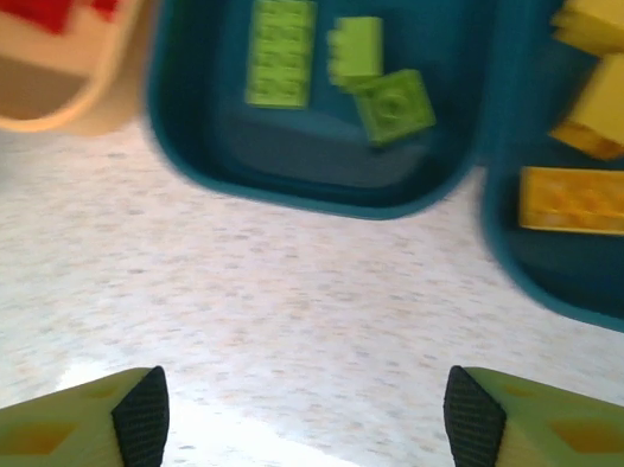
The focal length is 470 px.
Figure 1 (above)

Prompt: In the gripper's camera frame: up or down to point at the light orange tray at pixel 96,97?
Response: up

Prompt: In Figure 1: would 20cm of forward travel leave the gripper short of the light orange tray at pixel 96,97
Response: nope

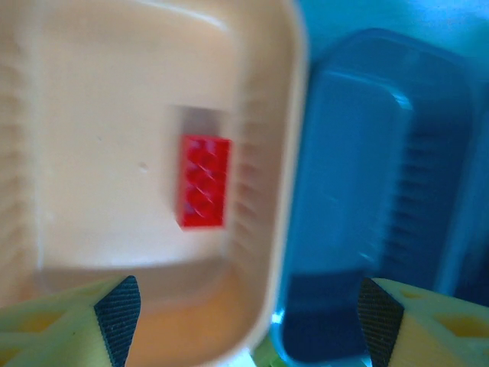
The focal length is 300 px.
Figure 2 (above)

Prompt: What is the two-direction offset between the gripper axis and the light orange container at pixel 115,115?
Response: left: 8.8cm and up: 2.4cm

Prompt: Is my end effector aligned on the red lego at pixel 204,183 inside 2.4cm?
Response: nope

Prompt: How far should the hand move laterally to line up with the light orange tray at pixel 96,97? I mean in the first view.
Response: left: 10.2cm

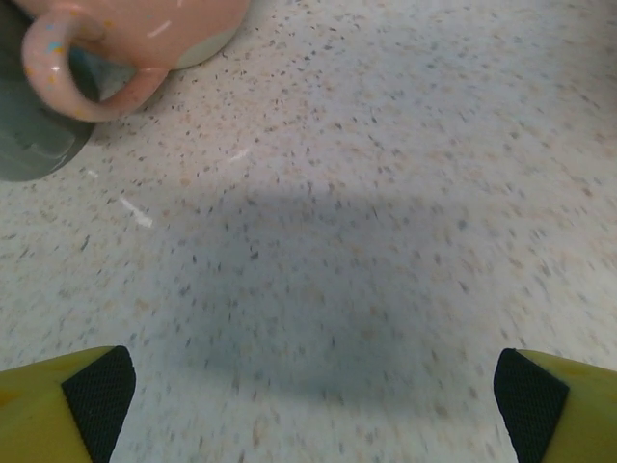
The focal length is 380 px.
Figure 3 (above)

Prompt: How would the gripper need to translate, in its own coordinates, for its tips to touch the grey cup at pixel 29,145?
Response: left: 13.6cm, up: 2.9cm and forward: 10.6cm

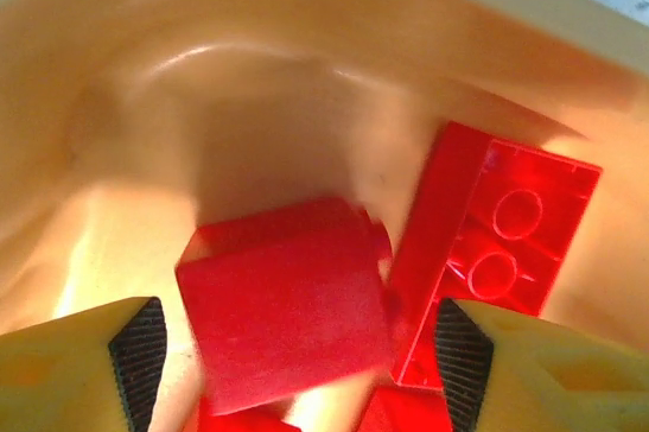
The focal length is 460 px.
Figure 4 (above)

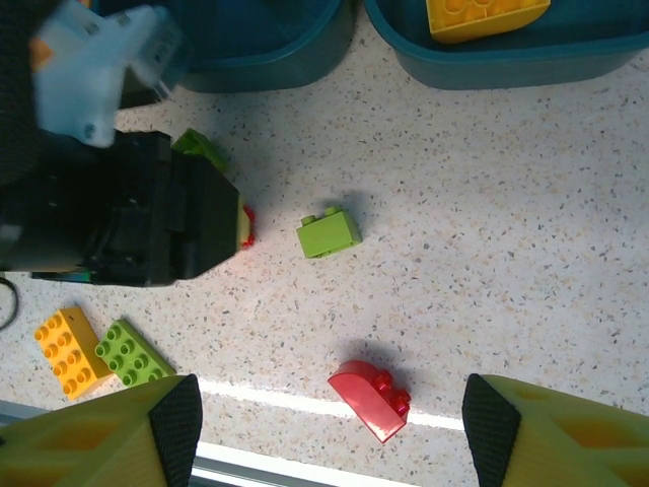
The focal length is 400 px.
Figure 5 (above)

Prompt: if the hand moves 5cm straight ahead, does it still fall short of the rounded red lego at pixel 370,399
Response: yep

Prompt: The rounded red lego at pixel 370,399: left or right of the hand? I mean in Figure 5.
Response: right

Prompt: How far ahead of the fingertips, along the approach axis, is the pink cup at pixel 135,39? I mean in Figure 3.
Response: approx. 10.7cm

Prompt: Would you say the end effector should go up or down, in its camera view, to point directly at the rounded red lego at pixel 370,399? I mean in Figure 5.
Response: down

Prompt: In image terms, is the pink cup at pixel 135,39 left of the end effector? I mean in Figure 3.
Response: yep

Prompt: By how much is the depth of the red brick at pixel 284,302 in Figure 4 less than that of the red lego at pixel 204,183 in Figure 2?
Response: 10.9cm

